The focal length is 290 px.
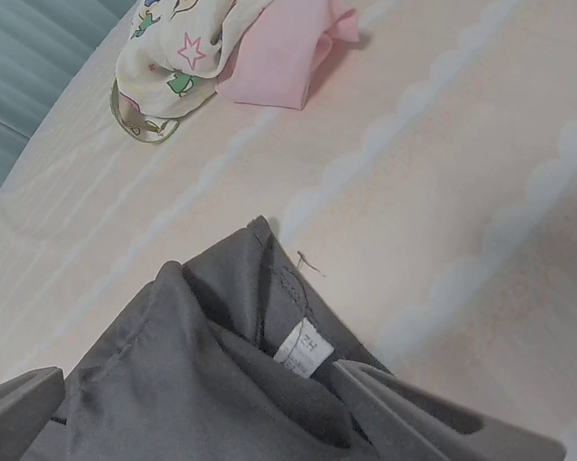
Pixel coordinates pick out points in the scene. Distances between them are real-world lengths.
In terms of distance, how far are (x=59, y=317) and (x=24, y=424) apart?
25.3cm

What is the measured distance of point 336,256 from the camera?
0.467ft

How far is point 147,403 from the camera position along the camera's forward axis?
0.421 ft

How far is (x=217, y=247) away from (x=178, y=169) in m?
0.102

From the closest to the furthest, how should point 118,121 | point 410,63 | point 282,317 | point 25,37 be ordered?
point 282,317 → point 410,63 → point 118,121 → point 25,37

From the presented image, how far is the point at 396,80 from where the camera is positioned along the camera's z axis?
0.537 feet

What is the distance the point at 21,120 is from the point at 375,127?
5.515 feet

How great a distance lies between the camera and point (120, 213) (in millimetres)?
244

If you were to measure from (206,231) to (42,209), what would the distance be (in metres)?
0.436

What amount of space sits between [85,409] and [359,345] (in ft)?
0.561

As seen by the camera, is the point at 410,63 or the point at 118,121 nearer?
the point at 410,63

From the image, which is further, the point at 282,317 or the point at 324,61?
the point at 324,61

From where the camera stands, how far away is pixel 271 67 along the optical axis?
181mm

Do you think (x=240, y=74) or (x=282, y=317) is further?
(x=240, y=74)

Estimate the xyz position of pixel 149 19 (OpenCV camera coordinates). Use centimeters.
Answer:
(-12.0, -20.8, 22.2)

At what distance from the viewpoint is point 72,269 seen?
25.5cm

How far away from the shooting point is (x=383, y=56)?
6.86 inches

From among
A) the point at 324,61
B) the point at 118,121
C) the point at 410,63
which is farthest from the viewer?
the point at 118,121

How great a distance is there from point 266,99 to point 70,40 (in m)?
1.450

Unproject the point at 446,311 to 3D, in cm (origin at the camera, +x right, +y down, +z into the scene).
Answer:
(6.3, 3.1, 11.3)

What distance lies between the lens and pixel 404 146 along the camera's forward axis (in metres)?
0.148

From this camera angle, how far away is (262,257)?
148 millimetres

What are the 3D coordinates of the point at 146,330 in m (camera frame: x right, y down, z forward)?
(-0.078, 0.059, 0.149)
